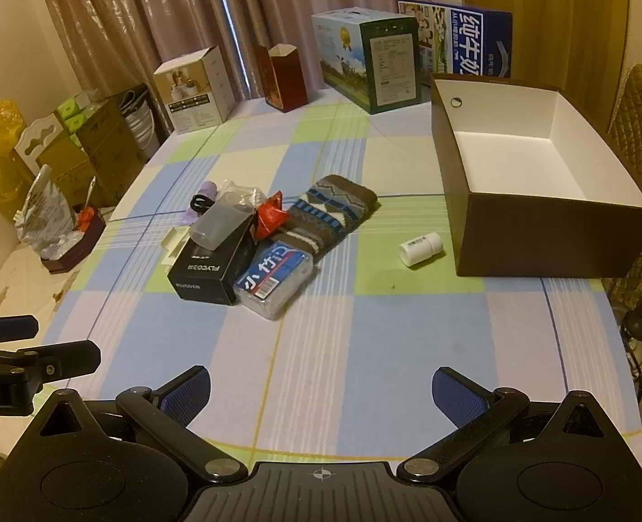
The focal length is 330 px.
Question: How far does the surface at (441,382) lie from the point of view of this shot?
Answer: I'd estimate 11.4cm.

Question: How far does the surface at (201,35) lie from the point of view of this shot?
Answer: I'd estimate 124.8cm.

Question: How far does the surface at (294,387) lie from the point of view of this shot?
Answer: I'd estimate 30.0cm.

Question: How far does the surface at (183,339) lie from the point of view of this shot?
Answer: I'd estimate 35.5cm.

